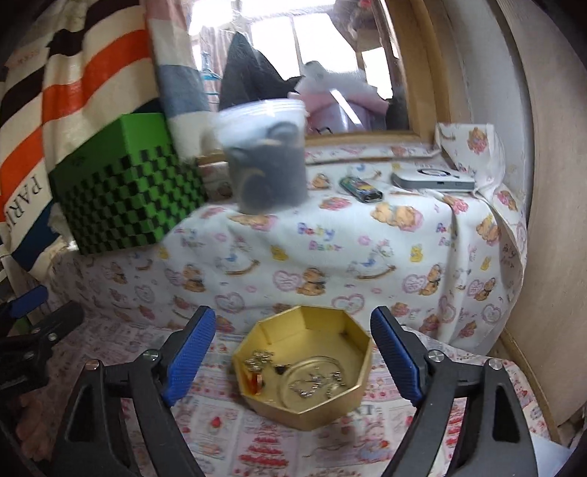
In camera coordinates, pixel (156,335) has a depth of twenty-six centimetres.
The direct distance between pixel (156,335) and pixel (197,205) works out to nineteen centimetres.
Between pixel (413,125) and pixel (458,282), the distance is twenty-four centimetres.
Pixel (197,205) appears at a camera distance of twenty-eight centimetres.
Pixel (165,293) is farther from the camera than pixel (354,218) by six centimetres.
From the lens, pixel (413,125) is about twenty-nine centimetres away.
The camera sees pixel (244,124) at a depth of seventeen centimetres.
